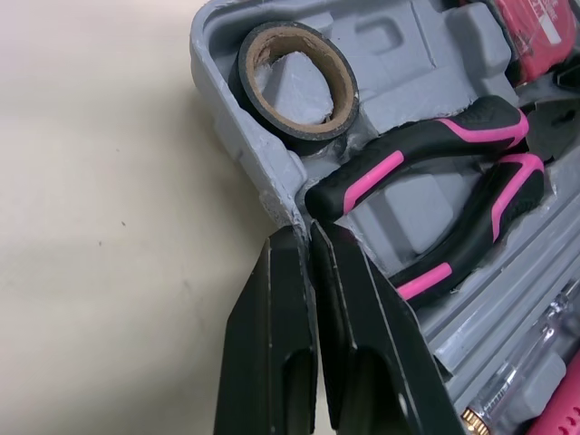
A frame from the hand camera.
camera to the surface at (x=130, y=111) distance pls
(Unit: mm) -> About 123 millimetres
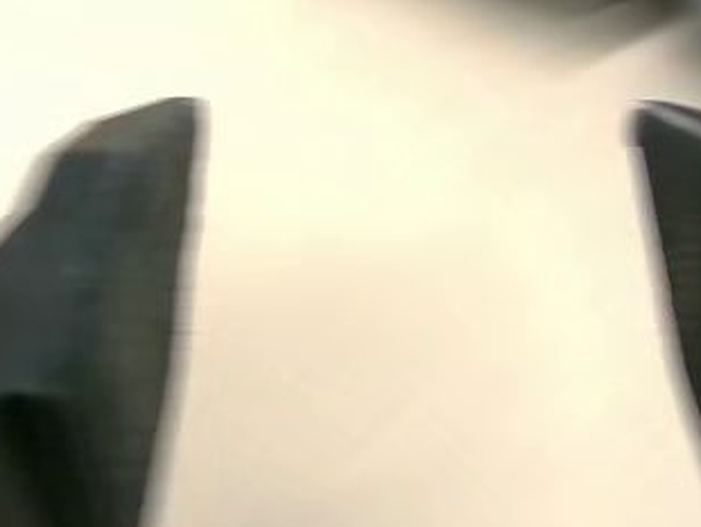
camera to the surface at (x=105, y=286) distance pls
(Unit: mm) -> About 65 millimetres
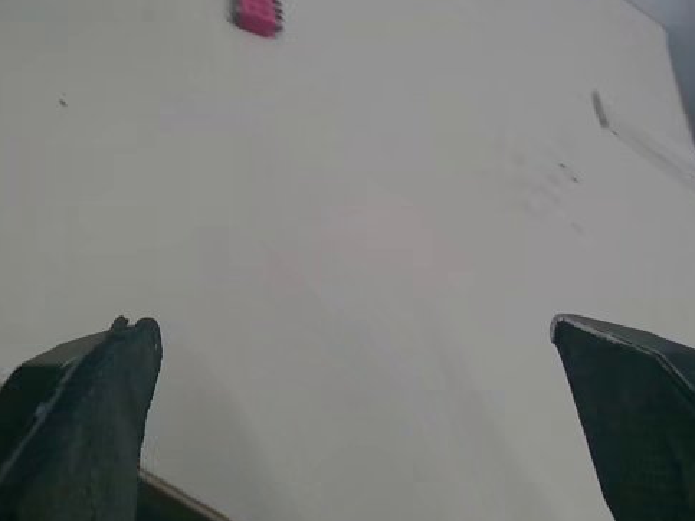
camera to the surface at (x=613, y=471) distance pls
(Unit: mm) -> About 83 millimetres
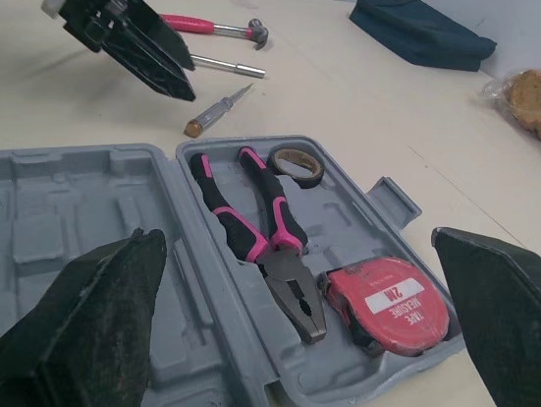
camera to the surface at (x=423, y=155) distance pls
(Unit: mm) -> About 395 millimetres
